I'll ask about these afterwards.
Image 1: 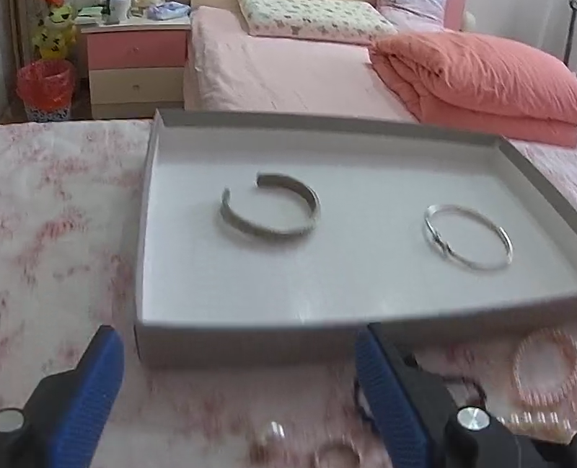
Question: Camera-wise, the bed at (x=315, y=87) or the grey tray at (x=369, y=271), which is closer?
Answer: The grey tray.

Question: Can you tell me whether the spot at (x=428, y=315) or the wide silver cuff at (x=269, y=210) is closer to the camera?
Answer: The spot at (x=428, y=315).

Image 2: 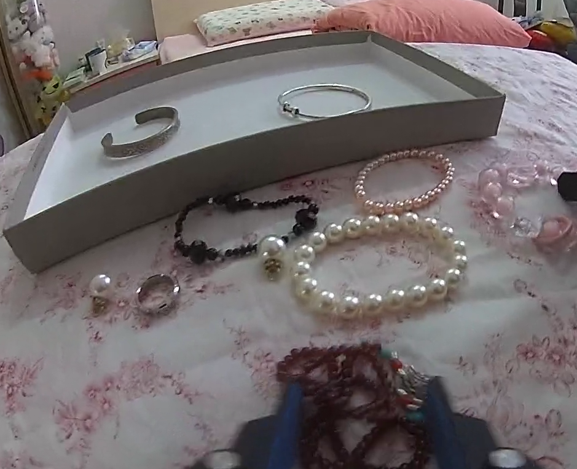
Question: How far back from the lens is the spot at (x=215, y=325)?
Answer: Around 14.8 cm.

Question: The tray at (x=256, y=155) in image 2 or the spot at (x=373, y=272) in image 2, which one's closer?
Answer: The spot at (x=373, y=272) in image 2.

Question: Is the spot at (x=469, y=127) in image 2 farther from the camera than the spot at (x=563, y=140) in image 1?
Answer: No.

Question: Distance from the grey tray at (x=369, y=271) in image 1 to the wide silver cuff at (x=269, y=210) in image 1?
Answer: Around 7.8 cm.

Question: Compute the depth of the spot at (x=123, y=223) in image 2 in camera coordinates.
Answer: Around 19.2 cm.

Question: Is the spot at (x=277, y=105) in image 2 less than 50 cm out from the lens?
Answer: Yes.

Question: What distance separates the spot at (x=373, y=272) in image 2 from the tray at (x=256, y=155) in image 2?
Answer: Around 8.7 cm.

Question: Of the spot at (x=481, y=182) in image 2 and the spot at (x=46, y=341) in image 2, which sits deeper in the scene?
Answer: The spot at (x=481, y=182) in image 2.

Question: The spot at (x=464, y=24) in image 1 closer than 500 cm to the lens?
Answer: Yes.

